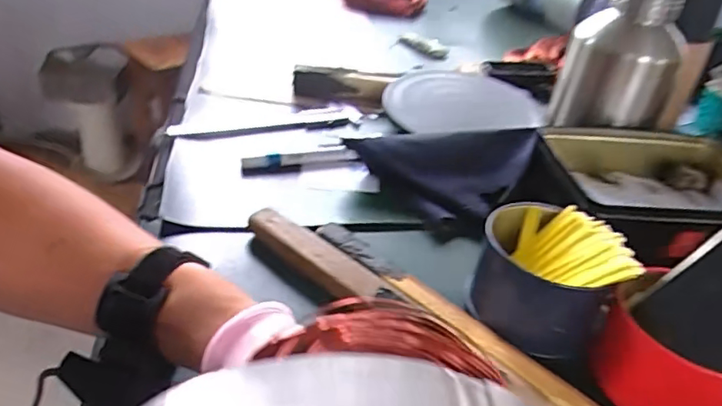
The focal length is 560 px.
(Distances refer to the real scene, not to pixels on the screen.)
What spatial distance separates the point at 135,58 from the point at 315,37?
739 mm

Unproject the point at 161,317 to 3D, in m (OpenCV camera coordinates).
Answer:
(-0.111, 0.063, 0.317)

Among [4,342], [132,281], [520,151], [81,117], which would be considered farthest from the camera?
[81,117]

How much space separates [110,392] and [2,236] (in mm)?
112

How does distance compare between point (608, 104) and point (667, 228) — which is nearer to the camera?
point (667, 228)

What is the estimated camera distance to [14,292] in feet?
1.150

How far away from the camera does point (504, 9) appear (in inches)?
50.90

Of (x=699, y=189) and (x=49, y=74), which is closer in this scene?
(x=699, y=189)

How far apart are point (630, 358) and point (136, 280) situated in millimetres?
319

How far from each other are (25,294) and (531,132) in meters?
0.485

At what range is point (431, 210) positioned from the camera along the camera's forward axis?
546 mm

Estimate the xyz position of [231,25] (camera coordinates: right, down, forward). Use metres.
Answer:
(-0.312, -0.427, 1.321)

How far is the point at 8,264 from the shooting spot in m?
0.334

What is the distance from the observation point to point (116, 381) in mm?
334

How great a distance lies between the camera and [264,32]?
1.317 m

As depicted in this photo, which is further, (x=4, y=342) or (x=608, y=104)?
(x=4, y=342)

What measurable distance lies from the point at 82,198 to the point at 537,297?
31.7 centimetres

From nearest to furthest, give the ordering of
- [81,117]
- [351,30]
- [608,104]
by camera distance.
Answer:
[608,104] → [351,30] → [81,117]

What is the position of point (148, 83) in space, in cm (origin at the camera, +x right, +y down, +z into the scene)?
(-63.6, -36.0, 166.0)

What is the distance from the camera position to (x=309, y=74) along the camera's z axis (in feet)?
2.403

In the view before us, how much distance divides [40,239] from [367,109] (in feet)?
1.612

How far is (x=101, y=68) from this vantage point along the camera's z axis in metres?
1.752

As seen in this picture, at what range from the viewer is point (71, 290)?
33.5 centimetres
